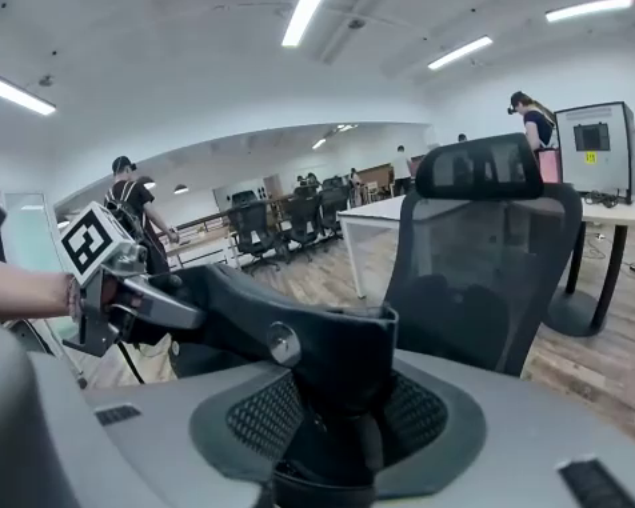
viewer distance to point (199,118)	2.67 m.
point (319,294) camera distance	2.03 m.
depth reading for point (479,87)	2.72 m.
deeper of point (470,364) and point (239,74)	Point (239,74).
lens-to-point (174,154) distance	2.83 m.
